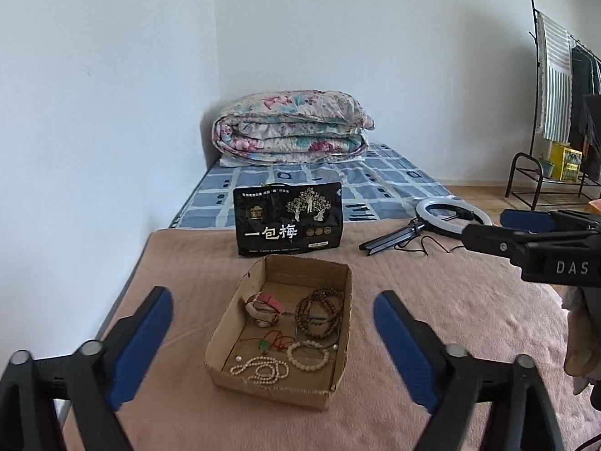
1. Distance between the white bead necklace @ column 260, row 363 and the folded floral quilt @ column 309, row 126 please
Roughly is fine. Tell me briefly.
About 105 centimetres apart.
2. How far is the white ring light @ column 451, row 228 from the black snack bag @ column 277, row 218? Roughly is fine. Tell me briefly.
Around 46 centimetres, point to point.
